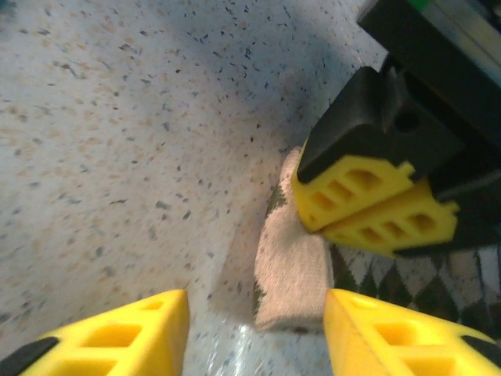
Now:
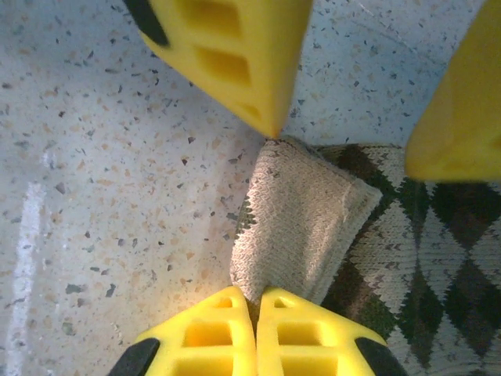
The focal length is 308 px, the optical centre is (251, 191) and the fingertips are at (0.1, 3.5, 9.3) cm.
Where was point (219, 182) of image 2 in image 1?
[269, 162]
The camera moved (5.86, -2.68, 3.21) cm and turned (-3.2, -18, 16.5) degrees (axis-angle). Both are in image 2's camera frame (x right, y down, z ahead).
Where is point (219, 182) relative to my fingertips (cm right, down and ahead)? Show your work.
Same point in image 1: (269, 162)
Lens distortion: small
Without the rotation = (269, 162) rotated by (3.2, 18, -16.5) degrees = (358, 123)
Parallax in x = 358 - 219 = 139 px
Pixels from centre = 358 - 251 = 107 px
Depth = (focal length * move right - pixels from centre * move ahead) / parallax = (308 * 5.86 - 107 * 3.21) / 139 = (1804.88 - 343.47) / 139 = 1461.41 / 139 = 10.5 cm
Right of the camera = (x - centre x) * depth / focal length = (219 - 251) * 10.5 / 308 = -1.1 cm
Down from the camera = (y - centre y) * depth / focal length = (182 - 191) * 10.5 / 308 = -0.3 cm
From the fingertips = (right, down, depth) - fingertips = (-1.1, -0.3, 10.5) - (0.1, 3.5, 9.3) = (-1.2, -3.8, 1.2) cm
If I closed now, would that point be between the fingertips? no
